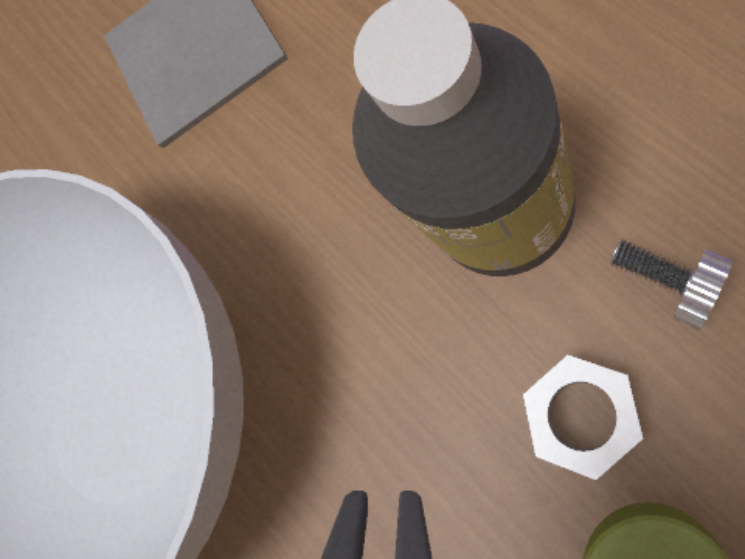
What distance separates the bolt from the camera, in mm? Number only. 247
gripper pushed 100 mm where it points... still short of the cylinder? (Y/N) N
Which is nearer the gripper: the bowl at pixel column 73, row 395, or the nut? nut
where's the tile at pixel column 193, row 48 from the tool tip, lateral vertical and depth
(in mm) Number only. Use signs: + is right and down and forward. [-119, -21, +277]
